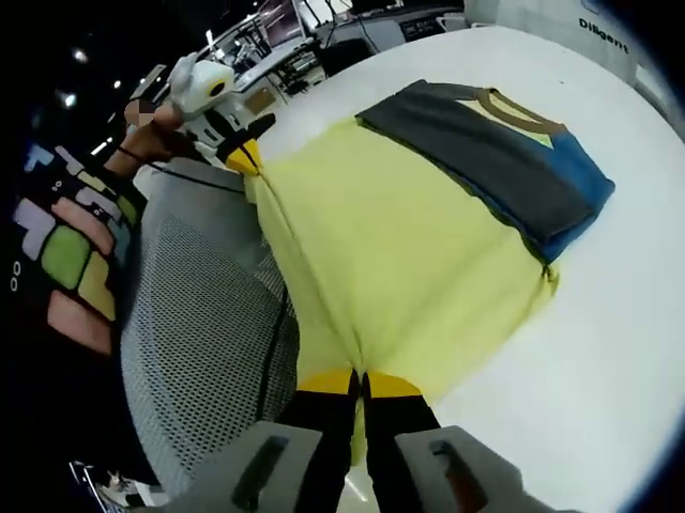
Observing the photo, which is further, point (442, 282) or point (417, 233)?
point (417, 233)

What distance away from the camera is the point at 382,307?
0.14 m

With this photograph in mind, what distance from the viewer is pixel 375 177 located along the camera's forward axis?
0.704 feet

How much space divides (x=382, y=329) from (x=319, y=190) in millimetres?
154

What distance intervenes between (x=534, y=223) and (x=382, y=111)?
25.7 centimetres

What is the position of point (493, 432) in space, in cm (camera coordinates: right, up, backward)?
(10.2, -12.2, -10.9)

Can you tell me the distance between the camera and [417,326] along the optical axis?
0.13 m

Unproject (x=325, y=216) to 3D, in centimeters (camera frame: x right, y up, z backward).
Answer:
(-2.6, 4.5, -19.5)

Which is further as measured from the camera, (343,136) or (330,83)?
(330,83)

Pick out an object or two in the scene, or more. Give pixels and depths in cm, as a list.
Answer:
- yellow garment (396, 245): 16.9 cm

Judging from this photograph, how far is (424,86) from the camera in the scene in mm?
263

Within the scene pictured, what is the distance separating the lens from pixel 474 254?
0.495 feet

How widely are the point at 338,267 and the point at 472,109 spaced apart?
0.27 metres

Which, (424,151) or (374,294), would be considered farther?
(424,151)

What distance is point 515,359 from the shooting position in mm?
125

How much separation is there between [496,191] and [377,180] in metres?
0.12

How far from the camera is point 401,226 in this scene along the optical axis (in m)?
0.18

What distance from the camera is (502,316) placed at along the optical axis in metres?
0.13
